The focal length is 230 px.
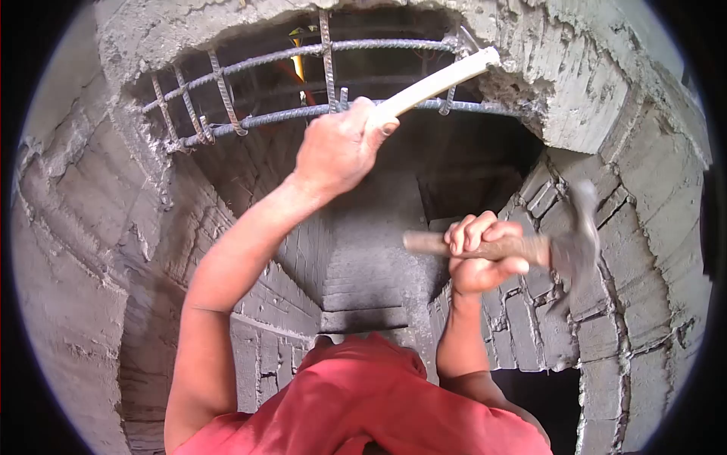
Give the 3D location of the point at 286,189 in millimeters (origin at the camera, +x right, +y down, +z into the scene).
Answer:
(-94, -40, 263)

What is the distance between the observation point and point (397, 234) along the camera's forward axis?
3030 mm

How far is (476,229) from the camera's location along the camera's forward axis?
251 millimetres

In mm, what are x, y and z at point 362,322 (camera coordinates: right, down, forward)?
(-28, 757, 1660)

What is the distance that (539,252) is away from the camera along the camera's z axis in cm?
17.8

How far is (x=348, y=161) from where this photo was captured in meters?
0.243

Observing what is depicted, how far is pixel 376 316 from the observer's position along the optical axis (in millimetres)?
1682

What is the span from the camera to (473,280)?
9.68 inches

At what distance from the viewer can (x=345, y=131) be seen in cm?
22.8

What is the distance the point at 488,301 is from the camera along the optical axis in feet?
3.748

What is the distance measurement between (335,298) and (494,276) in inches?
74.98

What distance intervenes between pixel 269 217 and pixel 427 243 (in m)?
0.233

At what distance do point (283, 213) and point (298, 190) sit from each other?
0.032 meters

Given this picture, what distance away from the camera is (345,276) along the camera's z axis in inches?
95.44

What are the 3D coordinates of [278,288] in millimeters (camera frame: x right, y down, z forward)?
(-388, 289, 953)
